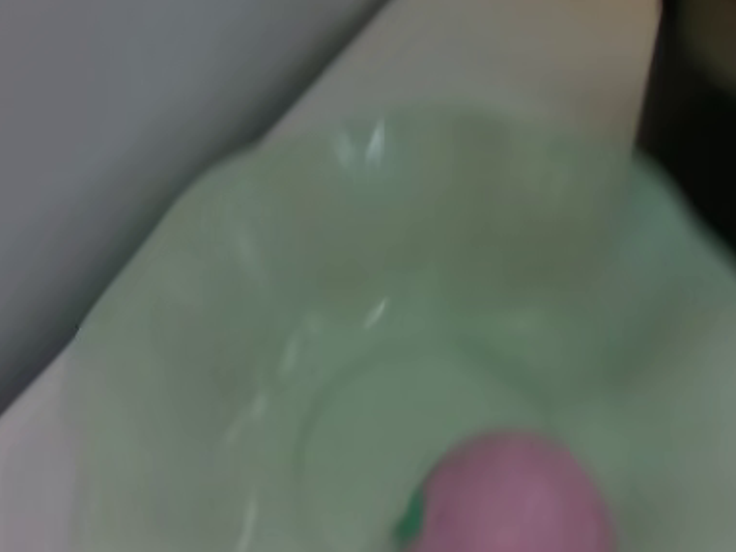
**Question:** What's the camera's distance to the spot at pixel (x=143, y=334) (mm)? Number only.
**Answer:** 382

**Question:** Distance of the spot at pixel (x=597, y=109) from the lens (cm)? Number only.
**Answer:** 46.4

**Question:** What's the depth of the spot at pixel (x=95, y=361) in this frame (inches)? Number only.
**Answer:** 14.6

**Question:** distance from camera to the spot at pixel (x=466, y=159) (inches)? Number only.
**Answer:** 15.7

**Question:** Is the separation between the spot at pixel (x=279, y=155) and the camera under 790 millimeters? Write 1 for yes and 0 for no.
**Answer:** 1

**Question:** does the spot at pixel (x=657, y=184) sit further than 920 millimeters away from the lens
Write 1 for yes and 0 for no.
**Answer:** 0

